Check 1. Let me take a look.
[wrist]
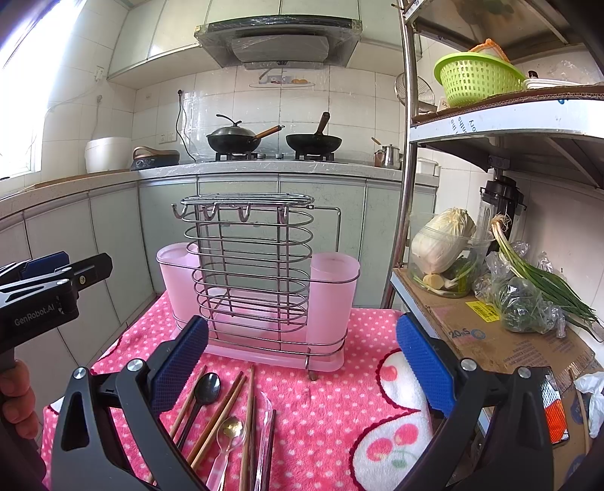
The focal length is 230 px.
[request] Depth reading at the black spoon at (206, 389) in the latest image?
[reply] 0.253 meters
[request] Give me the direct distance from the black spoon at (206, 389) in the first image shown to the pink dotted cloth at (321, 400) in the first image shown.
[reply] 0.156 meters
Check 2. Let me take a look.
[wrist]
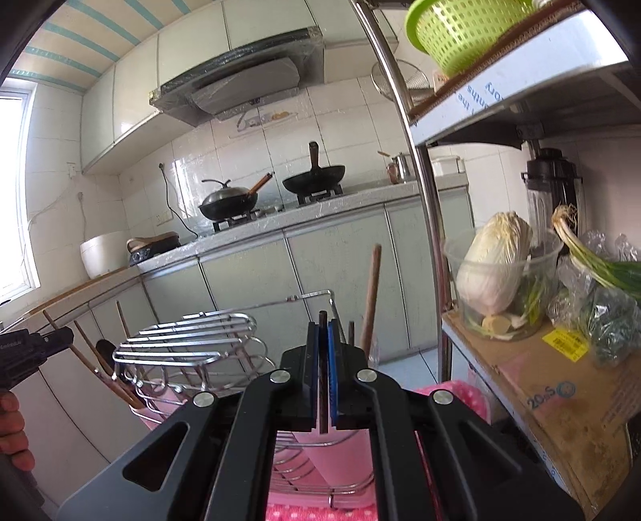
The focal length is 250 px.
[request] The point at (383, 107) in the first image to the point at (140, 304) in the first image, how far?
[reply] 2.028 meters
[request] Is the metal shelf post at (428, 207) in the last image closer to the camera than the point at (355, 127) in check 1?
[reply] yes
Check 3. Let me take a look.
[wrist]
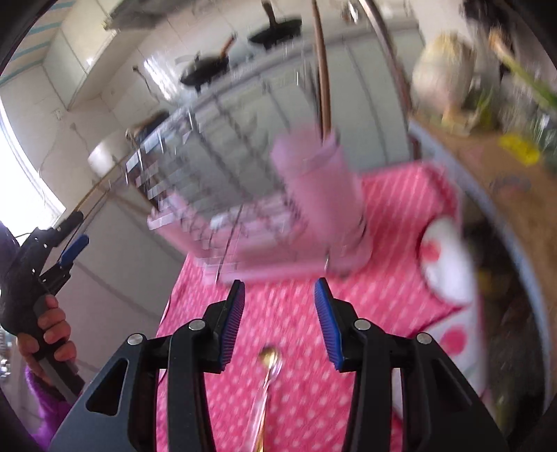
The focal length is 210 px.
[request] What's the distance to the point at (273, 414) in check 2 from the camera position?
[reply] 0.065 meters
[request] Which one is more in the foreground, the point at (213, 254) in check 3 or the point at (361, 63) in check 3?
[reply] the point at (213, 254) in check 3
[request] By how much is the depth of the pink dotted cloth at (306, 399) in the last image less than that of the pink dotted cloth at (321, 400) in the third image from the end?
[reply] 0.086 meters
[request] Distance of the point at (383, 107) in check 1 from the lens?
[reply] 1.362 meters
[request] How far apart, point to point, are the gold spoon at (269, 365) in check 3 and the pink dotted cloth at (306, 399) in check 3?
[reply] 0.064 meters
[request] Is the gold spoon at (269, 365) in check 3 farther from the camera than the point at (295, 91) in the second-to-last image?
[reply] no
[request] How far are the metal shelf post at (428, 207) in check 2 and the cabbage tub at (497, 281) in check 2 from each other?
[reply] 0.203 meters
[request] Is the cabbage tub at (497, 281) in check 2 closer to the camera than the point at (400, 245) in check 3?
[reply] no
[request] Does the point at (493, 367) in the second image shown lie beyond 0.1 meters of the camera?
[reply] yes
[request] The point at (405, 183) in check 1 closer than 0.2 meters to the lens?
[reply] no
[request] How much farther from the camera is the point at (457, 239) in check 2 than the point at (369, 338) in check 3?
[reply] 0.370 meters
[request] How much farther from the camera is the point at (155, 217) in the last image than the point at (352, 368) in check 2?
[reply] 0.177 meters
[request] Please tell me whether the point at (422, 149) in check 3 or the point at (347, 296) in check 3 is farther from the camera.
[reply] the point at (422, 149) in check 3
